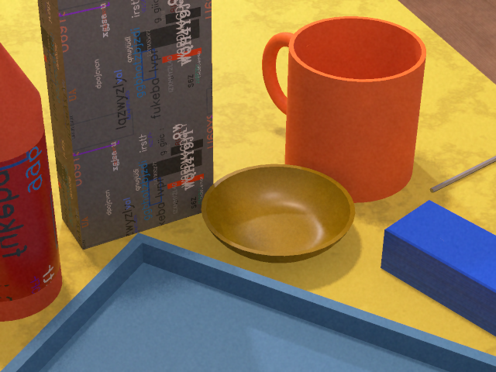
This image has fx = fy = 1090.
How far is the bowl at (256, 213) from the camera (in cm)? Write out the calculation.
True size ≈ 9.4 cm
Edge pixels: (202, 213), (354, 213)
Size in pixels = 354 − 202 = 152 px
Depth = focal length × true size ÷ size in pixels = 1090 × 9.4 ÷ 152 = 67.4 cm
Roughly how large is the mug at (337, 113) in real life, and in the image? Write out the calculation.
True size ≈ 11.3 cm
Edge pixels: (330, 177), (348, 16)
Size in pixels = √((348 − 330)² + (177 − 16)²) = 162 px
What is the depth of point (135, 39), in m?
0.614
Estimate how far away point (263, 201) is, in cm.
71.1
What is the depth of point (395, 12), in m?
0.948
